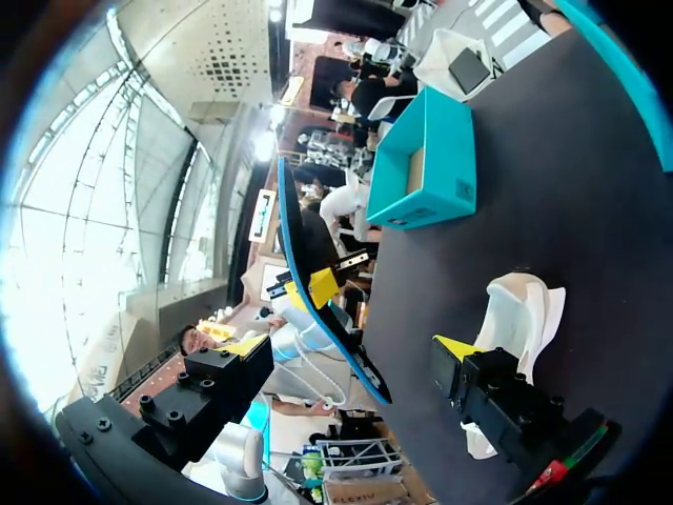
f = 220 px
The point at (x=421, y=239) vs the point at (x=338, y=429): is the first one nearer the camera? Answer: Yes
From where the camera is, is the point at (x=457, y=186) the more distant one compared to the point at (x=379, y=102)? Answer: No
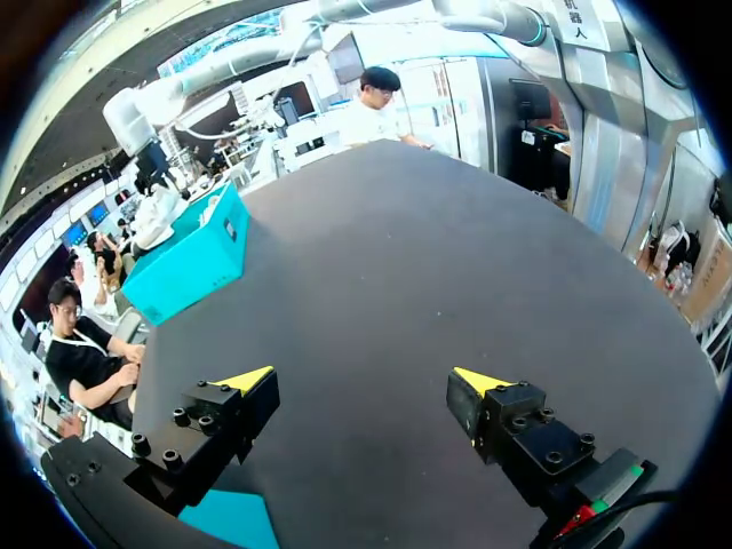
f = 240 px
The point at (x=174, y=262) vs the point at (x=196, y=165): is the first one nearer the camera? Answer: Yes
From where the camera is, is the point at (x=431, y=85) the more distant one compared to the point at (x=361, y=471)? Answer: Yes
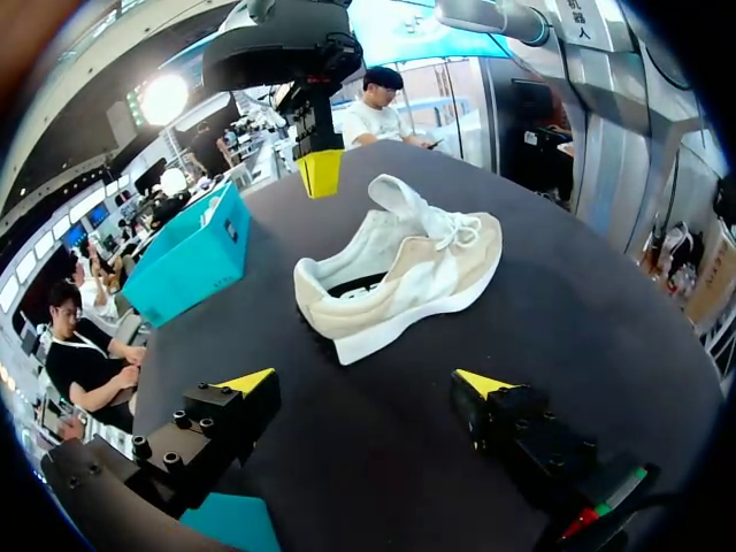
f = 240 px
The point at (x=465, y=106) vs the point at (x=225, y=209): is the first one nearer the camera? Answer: No
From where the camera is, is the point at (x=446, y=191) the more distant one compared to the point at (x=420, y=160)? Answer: No
